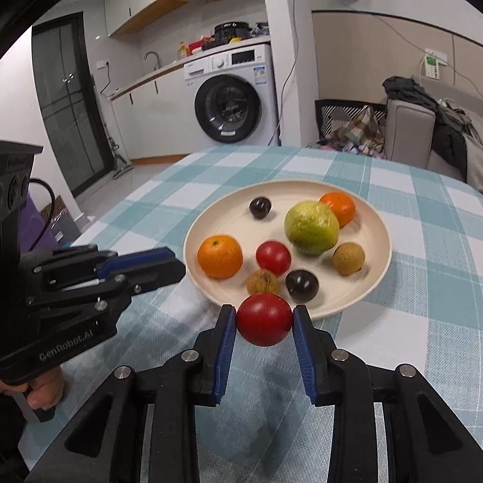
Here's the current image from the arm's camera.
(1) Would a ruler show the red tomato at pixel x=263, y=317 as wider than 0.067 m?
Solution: no
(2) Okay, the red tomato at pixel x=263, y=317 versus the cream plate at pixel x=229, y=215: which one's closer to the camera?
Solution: red tomato
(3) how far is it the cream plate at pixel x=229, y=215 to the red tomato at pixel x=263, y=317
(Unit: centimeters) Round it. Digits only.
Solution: 18
